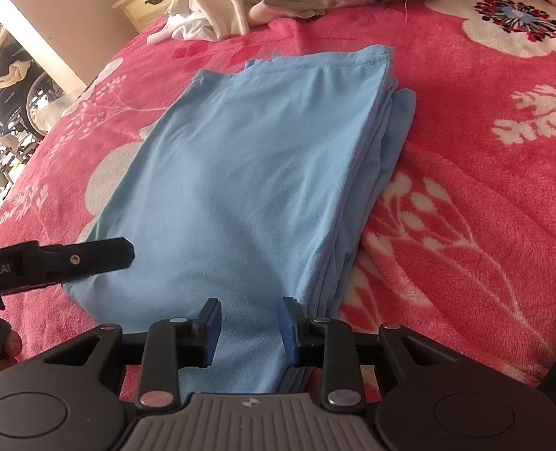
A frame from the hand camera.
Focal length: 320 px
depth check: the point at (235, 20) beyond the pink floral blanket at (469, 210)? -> yes
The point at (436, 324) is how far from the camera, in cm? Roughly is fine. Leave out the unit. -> 14
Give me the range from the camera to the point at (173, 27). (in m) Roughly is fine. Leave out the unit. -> 0.49
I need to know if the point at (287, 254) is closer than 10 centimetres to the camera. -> no
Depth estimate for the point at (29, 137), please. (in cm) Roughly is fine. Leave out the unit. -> 153
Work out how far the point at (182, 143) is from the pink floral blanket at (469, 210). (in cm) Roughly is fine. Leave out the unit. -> 24
